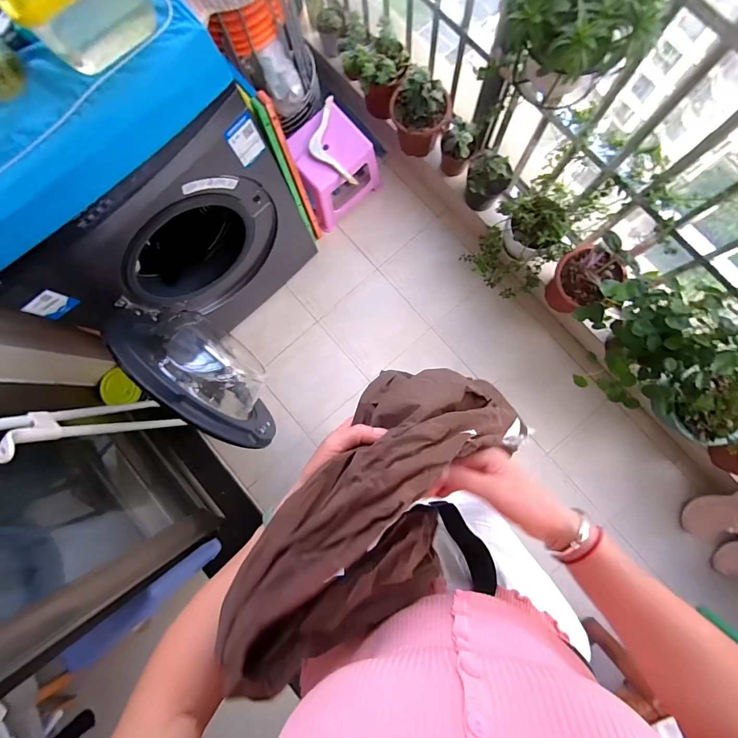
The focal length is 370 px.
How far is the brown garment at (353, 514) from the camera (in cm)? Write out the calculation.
Endpoints: (478, 379), (243, 697)
True span ~ 38.2 cm
Apparent span = sqrt((478 - 243)**2 + (697 - 379)**2) = 395 px
Distance = focal length * true span / apparent span = 370 * 38.2 / 395 = 35.8 cm
